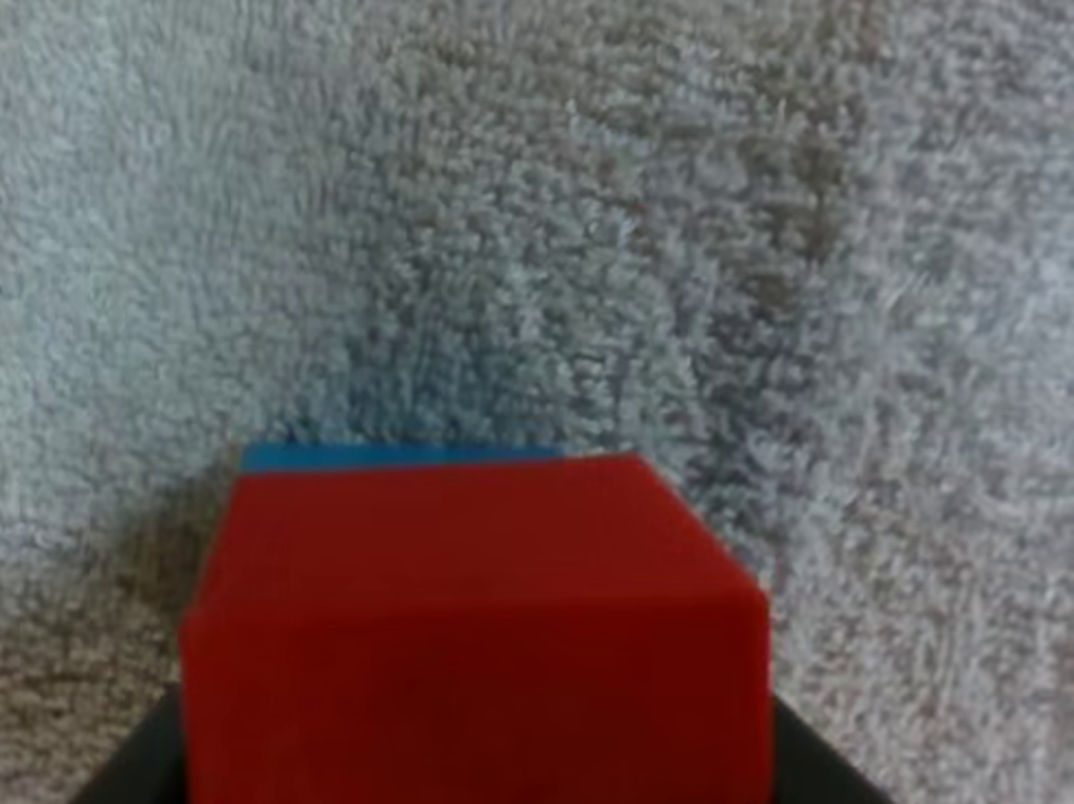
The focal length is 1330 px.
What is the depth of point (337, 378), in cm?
16.9
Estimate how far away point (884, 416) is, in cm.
17.5
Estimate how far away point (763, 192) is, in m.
0.170
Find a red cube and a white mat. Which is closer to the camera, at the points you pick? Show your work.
Red cube: at (475, 688), depth ≈ 8.4 cm
White mat: at (547, 117), depth ≈ 16.7 cm
Comparison: 8.4 < 16.7
Closer: red cube
